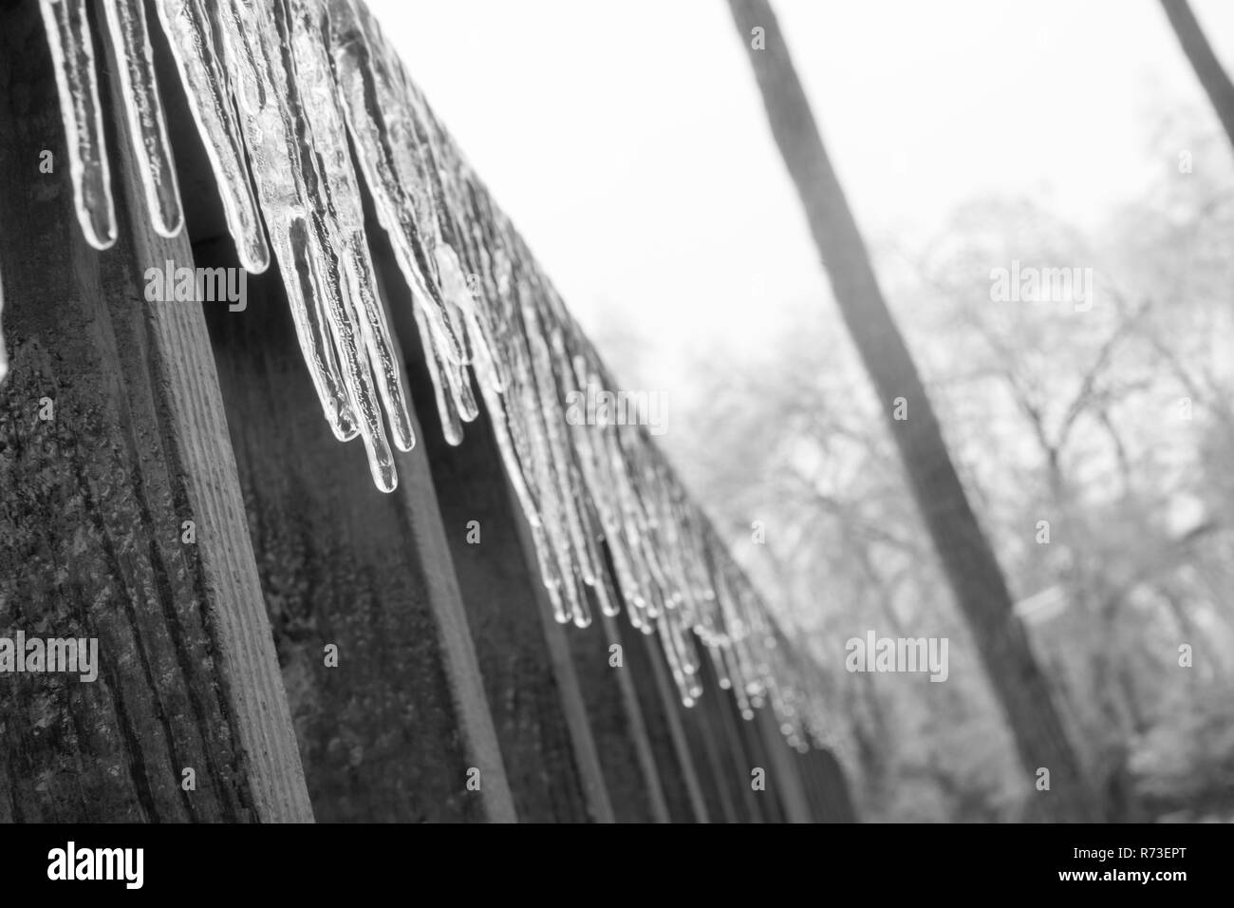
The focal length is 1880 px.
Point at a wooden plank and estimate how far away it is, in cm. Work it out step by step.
Pixel: (352, 591)
Edge pixels: (229, 239), (436, 818)
Size in pixels = √((436 - 229)² + (818 - 239)²) = 615 px
Physical size ≈ 24.0 cm
Depth = focal length · physical size / size in pixels = 1880 · 24.0 / 615 = 73.4 cm
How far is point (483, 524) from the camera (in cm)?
78.7
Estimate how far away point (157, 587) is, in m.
0.685
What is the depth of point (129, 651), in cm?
68.5
